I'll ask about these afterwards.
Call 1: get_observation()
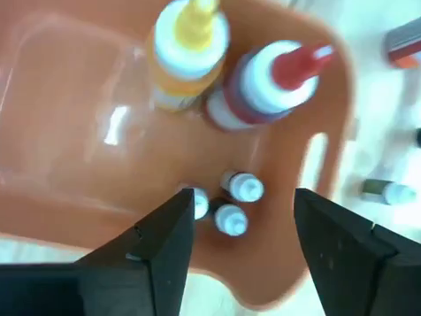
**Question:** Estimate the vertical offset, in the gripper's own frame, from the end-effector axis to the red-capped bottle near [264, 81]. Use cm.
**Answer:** up: 4.3

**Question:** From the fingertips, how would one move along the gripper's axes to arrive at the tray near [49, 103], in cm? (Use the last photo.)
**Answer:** left: 12.1 / up: 2.2 / forward: 8.6

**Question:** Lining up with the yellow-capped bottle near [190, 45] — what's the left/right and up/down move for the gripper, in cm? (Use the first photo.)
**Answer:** left: 2.2 / up: 5.6

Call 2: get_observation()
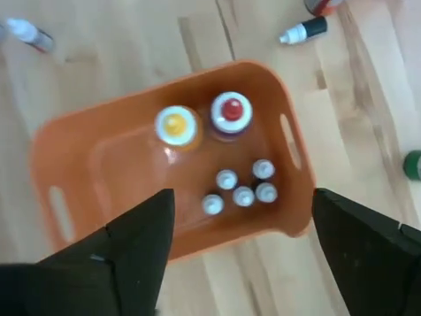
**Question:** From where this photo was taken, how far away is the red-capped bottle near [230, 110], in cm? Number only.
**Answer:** 19.4

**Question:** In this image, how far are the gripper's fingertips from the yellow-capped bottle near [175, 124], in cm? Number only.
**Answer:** 10.1

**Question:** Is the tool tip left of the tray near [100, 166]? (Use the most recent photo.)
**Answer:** nope

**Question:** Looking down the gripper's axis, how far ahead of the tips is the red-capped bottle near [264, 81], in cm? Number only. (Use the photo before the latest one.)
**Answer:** 2.1

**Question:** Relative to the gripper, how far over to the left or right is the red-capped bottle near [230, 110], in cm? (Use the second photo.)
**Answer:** left: 0.6

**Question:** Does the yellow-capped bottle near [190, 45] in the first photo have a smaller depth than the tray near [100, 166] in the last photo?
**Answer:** yep

